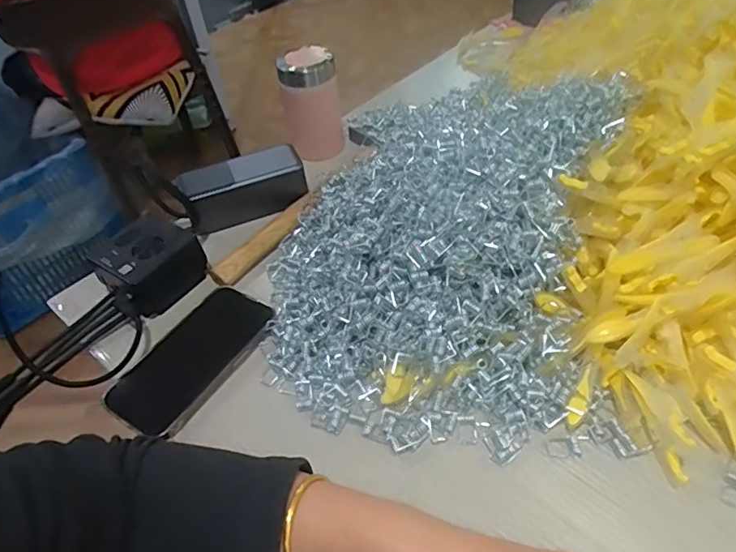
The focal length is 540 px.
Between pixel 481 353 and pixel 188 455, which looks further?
pixel 481 353

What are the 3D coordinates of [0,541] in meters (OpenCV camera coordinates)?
(-0.178, 0.129, 0.257)

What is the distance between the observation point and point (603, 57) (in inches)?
24.01

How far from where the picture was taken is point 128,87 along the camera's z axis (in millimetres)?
1438

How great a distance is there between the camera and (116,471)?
1.034 ft

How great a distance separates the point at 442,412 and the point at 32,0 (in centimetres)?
110.4

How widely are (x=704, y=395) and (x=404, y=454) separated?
0.702 ft

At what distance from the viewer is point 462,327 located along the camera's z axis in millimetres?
410

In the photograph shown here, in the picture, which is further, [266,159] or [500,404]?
[266,159]

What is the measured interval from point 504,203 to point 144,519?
0.331 metres

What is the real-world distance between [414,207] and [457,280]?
0.072 meters

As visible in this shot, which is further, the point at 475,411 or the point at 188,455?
the point at 475,411

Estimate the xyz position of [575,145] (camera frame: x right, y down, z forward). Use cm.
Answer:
(18.4, -11.6, 47.9)

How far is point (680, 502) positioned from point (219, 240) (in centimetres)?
46.5

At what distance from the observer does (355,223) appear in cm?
47.5

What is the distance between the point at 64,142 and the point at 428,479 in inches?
53.73

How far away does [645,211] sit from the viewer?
0.410 m

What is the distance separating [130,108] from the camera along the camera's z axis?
1447 mm

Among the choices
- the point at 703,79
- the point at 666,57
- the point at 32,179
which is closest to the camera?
the point at 703,79

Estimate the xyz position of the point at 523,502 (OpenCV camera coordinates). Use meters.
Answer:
(0.104, 0.152, 0.358)

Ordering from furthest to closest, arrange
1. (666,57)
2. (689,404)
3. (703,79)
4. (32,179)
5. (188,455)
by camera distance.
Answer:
(32,179) > (666,57) > (703,79) > (689,404) > (188,455)

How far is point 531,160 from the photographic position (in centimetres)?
46.1

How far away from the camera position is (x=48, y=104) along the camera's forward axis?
133.8 cm
